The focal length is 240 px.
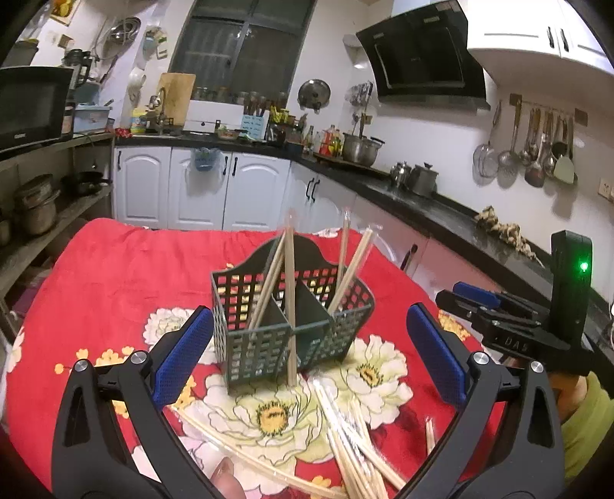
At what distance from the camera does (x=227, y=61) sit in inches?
62.84

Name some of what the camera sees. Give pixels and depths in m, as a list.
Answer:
- dark green lattice utensil caddy (269, 346): 0.214 m
- red floral tablecloth (115, 276): 0.309 m

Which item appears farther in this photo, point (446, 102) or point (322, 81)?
point (322, 81)

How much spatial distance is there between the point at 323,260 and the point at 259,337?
132mm

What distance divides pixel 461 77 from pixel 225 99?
1800 mm

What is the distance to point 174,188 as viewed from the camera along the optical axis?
1.363 meters

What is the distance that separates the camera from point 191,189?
1.414 m

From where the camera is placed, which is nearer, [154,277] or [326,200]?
[154,277]

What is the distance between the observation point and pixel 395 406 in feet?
0.786

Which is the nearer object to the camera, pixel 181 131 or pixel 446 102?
pixel 446 102

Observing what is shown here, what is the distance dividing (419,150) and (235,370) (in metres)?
1.448

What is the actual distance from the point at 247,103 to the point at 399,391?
2169mm

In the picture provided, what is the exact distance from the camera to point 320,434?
193 mm

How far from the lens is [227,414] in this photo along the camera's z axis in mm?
191

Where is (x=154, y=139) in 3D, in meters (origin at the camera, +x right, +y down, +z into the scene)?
(-0.966, -0.664, 1.165)

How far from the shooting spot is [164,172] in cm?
128.3

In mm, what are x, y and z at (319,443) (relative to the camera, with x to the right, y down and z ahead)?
(14, 210, 183)

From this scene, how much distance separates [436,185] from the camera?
1.133 m
